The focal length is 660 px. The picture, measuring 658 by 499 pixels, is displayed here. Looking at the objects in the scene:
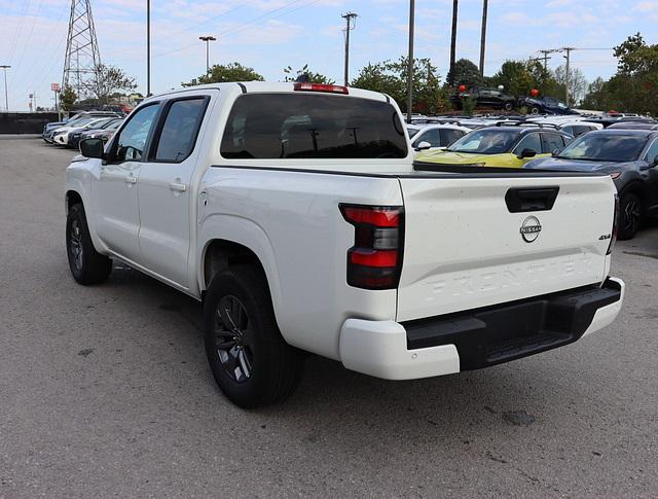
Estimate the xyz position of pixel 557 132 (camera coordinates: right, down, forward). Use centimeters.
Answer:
(490, -251, 1408)

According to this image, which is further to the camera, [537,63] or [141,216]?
[537,63]

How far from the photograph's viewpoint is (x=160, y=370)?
4.45 meters

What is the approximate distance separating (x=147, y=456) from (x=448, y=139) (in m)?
14.6

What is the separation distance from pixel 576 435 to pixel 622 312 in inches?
111

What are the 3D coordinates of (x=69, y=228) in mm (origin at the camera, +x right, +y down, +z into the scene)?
(-2706, -214, 6852)

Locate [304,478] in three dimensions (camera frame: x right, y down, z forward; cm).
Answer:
(-11, 109, 312)

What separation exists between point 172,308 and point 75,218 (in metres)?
1.60

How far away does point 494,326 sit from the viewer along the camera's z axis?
322 centimetres

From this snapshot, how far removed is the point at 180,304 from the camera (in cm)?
607

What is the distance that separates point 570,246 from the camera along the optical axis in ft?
11.8

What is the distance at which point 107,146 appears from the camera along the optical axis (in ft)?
19.5

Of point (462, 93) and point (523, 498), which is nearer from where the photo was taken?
point (523, 498)

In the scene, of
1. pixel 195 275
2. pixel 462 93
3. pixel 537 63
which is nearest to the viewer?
pixel 195 275

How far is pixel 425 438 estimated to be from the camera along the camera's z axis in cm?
355

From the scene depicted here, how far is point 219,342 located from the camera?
3.98 m

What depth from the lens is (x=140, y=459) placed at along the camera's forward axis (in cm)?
327

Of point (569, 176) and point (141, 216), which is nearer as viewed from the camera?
point (569, 176)

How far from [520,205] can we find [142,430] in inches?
91.8

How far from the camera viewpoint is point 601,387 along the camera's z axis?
428 cm

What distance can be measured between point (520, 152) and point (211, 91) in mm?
9447

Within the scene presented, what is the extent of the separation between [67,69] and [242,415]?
7636 centimetres

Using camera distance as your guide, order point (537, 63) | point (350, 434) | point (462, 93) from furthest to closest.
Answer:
point (537, 63) > point (462, 93) > point (350, 434)
